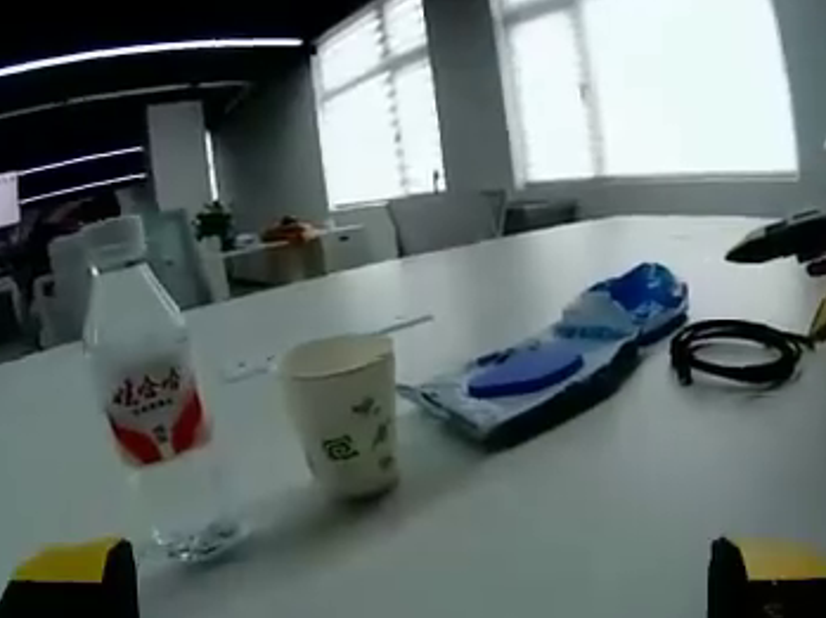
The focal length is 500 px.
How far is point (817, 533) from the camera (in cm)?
16.6
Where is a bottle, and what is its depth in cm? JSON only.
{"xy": [136, 323], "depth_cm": 18.5}
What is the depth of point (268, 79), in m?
5.334
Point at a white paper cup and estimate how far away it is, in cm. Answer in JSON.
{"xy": [339, 377], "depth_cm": 23.9}
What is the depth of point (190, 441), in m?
0.201
